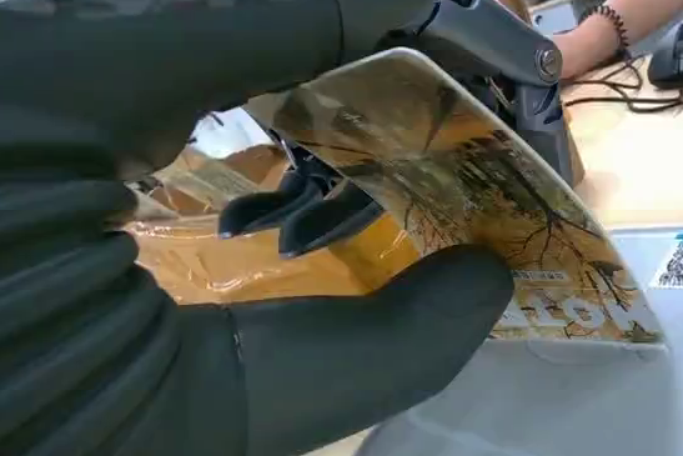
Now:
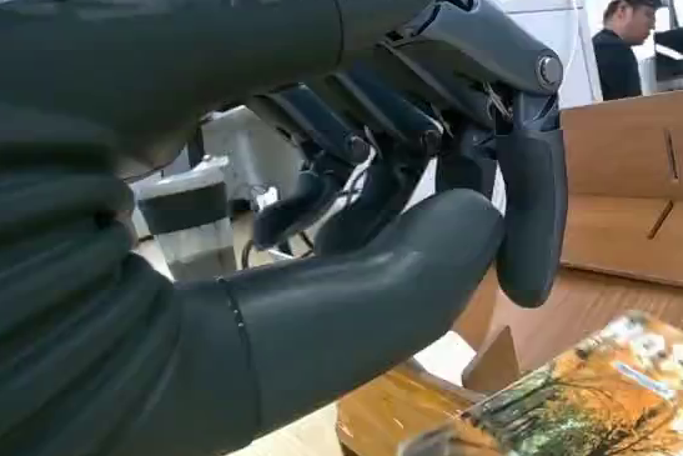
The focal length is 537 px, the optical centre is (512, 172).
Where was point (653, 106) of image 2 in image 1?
hidden
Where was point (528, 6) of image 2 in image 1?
out of view
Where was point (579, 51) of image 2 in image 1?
out of view
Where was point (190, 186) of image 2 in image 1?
out of view
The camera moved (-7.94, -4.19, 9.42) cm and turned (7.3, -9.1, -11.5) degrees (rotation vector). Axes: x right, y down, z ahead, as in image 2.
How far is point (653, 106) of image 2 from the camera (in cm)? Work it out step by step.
Match in image 1: hidden, so can't triangulate
Estimated depth: about 25.0 cm
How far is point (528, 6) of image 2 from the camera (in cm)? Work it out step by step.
Match in image 1: out of view, so can't triangulate
Estimated depth: about 52.6 cm
